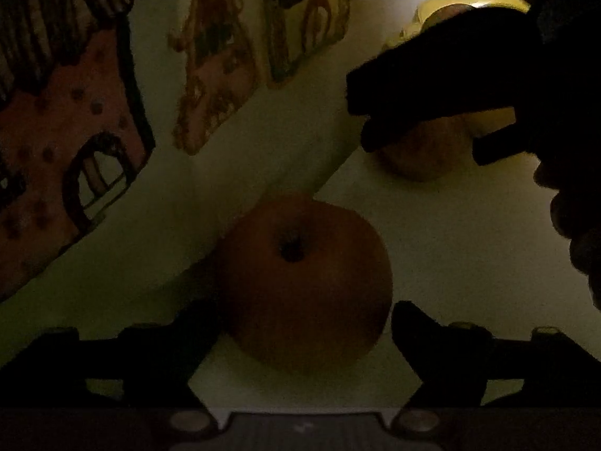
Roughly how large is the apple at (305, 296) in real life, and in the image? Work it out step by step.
Physical span: about 6.5 cm
Edges: (299, 194), (310, 373)
Span in the image = sqrt((310 - 299)^2 + (373 - 194)^2) = 179 px
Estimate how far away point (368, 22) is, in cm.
22.4
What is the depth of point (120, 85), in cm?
9.0
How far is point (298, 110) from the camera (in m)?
0.184
